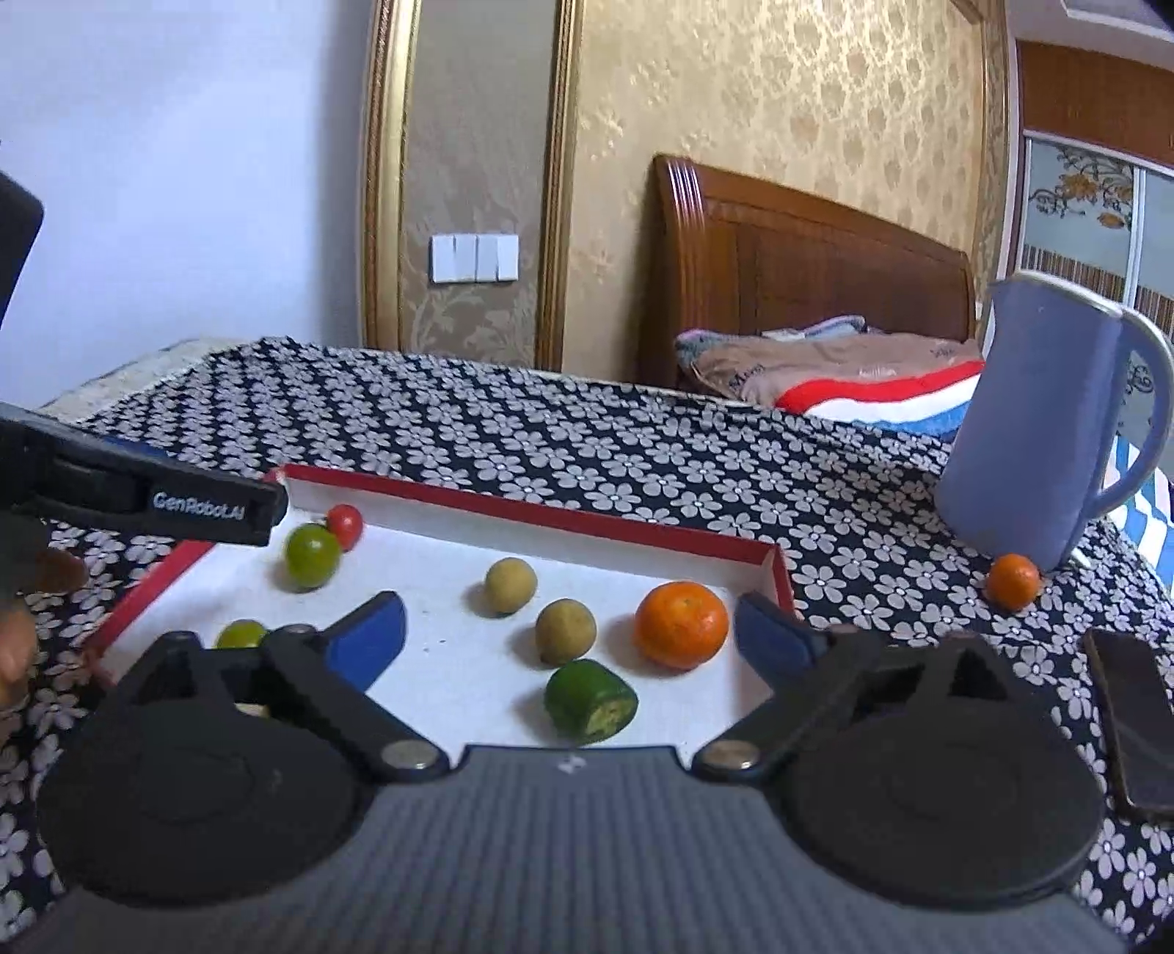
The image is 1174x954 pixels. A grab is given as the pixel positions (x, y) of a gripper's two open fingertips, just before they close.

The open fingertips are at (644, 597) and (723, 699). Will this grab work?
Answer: Yes

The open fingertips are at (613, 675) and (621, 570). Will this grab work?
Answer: No

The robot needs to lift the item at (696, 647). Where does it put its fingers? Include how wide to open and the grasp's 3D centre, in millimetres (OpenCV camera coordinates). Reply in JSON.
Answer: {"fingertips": [[627, 622], [726, 671]], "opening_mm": 57, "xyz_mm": [52, 89, 254]}

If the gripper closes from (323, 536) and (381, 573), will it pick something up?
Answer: No

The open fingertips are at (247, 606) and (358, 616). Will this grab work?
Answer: No

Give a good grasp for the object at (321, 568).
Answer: [[266, 567], [370, 572]]

